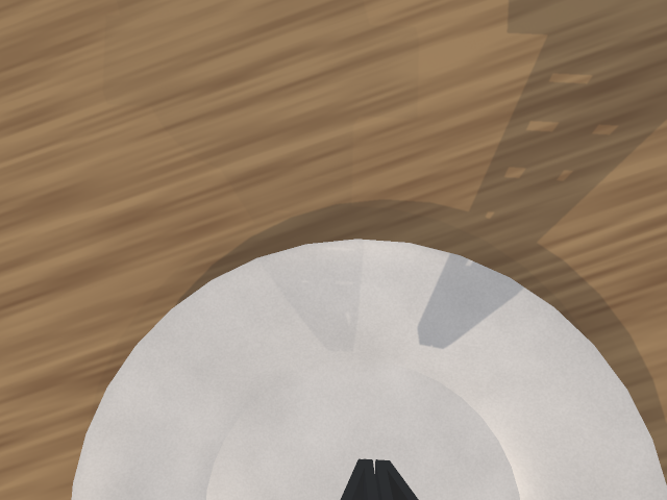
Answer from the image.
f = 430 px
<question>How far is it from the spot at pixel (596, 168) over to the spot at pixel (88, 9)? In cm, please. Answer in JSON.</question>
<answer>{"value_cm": 18.8}</answer>
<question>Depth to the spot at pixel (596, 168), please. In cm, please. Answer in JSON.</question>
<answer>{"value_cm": 14.6}</answer>
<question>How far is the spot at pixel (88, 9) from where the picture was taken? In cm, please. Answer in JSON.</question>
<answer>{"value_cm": 15.7}</answer>
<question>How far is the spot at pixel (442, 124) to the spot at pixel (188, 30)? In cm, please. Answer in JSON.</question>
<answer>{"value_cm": 9.7}</answer>
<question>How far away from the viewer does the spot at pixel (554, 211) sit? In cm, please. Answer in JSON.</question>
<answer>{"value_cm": 14.7}</answer>
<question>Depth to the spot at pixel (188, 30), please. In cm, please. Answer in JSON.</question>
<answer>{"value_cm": 15.5}</answer>
